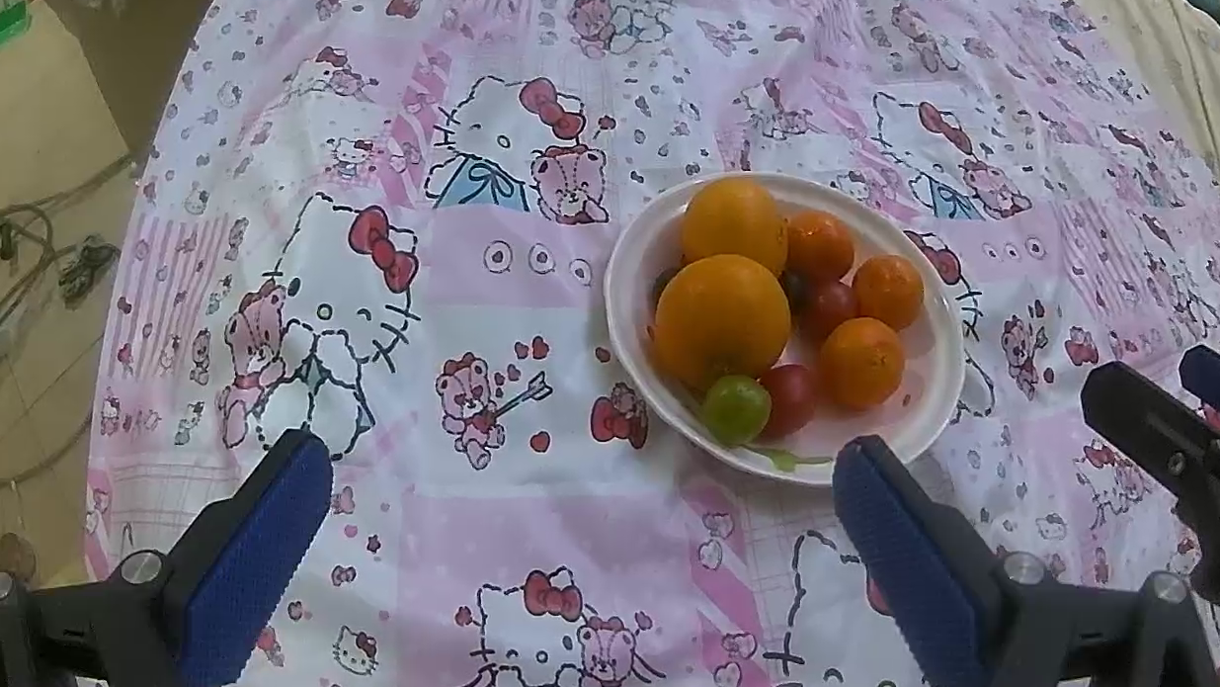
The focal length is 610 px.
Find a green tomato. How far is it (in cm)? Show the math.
Position in the image: (738, 405)
Opposite edges: (711, 434), (760, 385)
Span in the image = sqrt((760 - 711)**2 + (434 - 385)**2) = 69 px
Real span ~ 2.9 cm
Depth = focal length * real span / span in the image = 610 * 2.9 / 69 = 25.6 cm
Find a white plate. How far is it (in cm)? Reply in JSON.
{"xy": [920, 409], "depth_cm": 26.7}
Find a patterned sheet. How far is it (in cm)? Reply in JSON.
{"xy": [546, 637], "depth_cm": 20.0}
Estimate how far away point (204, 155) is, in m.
0.338
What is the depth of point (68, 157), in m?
1.018
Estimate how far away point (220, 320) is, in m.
0.264
